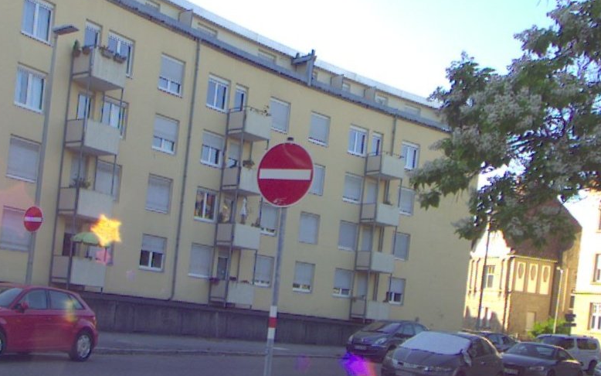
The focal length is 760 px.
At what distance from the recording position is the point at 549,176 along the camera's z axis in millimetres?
11655

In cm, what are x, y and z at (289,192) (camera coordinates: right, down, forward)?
(-11, 5, 723)

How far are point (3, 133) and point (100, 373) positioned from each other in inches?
745

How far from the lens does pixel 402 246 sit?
49.6 meters

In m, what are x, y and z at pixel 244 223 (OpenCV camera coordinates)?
(-3.00, 1.82, 40.52)

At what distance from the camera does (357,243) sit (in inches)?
1848

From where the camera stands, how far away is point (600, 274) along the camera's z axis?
65.0 metres

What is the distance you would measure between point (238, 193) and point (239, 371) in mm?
23993

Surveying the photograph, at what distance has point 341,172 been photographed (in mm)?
46273

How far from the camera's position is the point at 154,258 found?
3729cm

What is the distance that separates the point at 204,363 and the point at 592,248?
5459cm

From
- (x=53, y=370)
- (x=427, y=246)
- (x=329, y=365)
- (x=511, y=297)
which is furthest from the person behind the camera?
(x=511, y=297)

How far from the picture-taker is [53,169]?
3136 cm

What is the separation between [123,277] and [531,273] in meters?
51.7

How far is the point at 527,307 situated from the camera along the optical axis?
2981 inches

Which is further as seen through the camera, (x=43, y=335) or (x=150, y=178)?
(x=150, y=178)

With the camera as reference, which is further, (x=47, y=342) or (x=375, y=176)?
(x=375, y=176)

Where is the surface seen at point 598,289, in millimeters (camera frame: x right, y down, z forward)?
(23780, 8129, 64735)

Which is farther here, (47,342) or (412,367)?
(412,367)

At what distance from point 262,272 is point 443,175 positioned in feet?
96.9

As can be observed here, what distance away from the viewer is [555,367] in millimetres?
23172

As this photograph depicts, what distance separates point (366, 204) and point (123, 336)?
26.2 m

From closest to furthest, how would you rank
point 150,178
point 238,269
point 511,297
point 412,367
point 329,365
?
point 412,367 → point 329,365 → point 150,178 → point 238,269 → point 511,297
